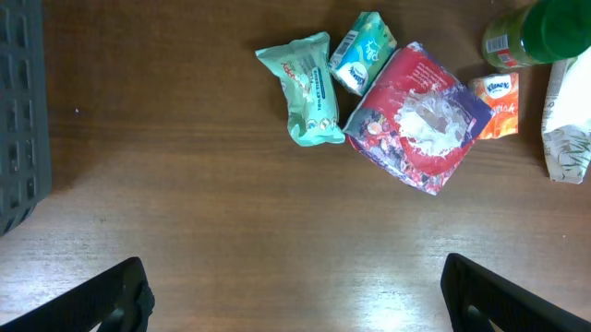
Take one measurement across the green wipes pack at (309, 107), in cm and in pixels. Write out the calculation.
Actual size ≈ 11.4 cm
Edge pixels: (291, 42), (320, 143)
Apparent size = √((320 − 291)² + (143 − 42)²) = 105 px
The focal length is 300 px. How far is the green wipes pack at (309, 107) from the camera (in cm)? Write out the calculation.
Distance from the camera = focal length × actual size / apparent size = 300 × 11.4 / 105 = 32.6 cm
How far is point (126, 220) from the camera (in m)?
0.357
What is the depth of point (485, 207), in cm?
42.1
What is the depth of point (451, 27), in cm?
36.9
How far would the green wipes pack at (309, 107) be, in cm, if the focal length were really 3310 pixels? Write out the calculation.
Distance from the camera = focal length × actual size / apparent size = 3310 × 11.4 / 105 = 359.4 cm
